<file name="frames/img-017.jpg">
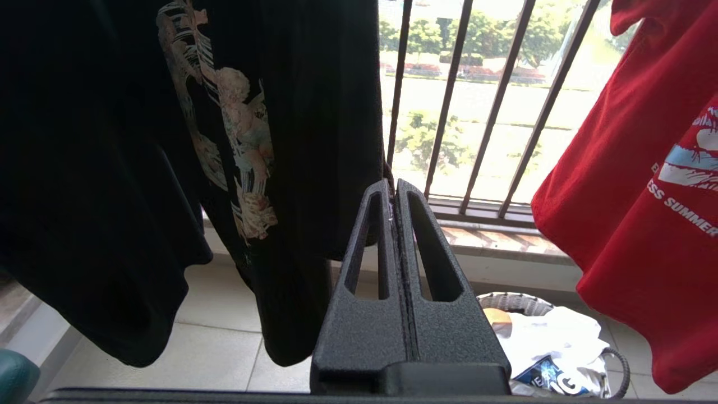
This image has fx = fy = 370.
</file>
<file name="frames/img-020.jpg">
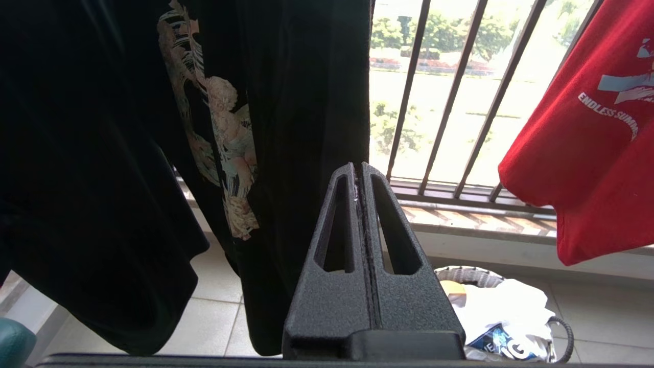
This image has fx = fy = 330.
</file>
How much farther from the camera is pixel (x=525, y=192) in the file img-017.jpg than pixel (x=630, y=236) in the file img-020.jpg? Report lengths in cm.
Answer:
59.3 centimeters
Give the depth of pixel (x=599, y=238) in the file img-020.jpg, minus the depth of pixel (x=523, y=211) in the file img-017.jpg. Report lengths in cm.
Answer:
-55.9 centimeters
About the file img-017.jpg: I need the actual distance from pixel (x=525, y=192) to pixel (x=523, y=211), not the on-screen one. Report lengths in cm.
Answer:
~5.4 centimeters
